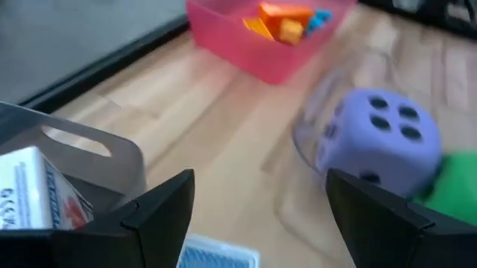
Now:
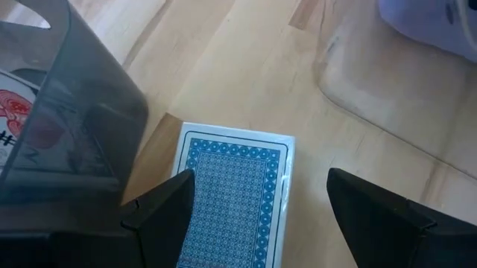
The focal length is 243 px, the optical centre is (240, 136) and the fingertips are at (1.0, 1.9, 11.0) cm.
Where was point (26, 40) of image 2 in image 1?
[88, 163]
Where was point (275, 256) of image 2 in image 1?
out of view
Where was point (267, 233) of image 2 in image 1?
out of view
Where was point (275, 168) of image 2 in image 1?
out of view
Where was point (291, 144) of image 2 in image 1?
[257, 259]
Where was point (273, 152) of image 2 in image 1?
[244, 263]
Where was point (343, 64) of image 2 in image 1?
[294, 203]
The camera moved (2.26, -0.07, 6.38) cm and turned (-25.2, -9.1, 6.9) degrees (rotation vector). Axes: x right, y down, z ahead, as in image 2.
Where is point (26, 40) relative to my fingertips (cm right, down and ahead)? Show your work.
In image 1: (88, 163)
Lens distortion: small
With the camera's turn undone = (88, 163) rotated by (25.2, 9.1, -6.9) degrees = (131, 71)
Shift in x = 131 - 26 = 105 px
Pixels from centre = 131 - 240 = -109 px
Depth = (focal length * move right - pixels from centre * move ahead) / shift = (243 * 2.26 - (-109) * 6.38) / 105 = (549.18 - (-695.42)) / 105 = 1244.6 / 105 = 11.9 cm
Right of the camera ~ -10.7 cm
Down from the camera ~ -4.7 cm
Offset = (right, down, depth) - fingertips = (-10.7, -4.7, 11.9) - (1.0, 1.9, 11.0) = (-11.7, -6.6, 0.9) cm
Would the fingertips close on that exact spot? no
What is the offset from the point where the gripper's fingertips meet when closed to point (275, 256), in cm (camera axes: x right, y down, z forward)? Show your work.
In image 1: out of view, so can't triangulate
Depth ~ 11.8 cm
Right of the camera = (x - centre x) * depth / focal length = (275 - 240) * 11.8 / 243 = 1.7 cm
Down from the camera = (y - centre y) * depth / focal length = (256 - 136) * 11.8 / 243 = 5.8 cm
Offset = (right, down, depth) - fingertips = (1.7, 5.8, 11.8) - (1.0, 1.9, 11.0) = (0.7, 3.9, 0.8) cm
Would the fingertips close on that exact spot? no
